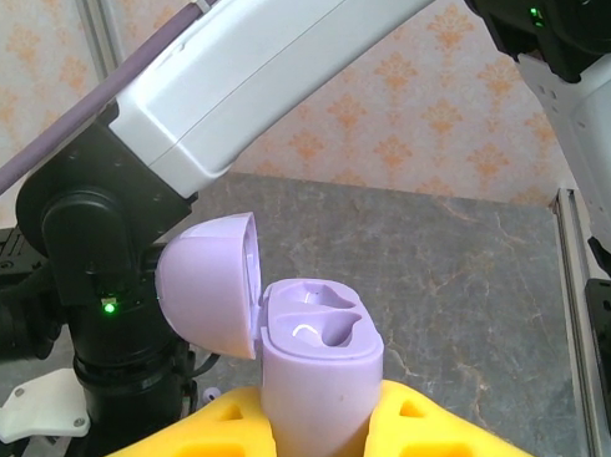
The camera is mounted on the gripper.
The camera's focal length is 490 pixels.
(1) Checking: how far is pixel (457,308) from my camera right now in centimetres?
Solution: 51.1 cm
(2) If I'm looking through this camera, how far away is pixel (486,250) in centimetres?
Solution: 59.2 cm
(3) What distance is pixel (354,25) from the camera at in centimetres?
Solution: 20.6 cm
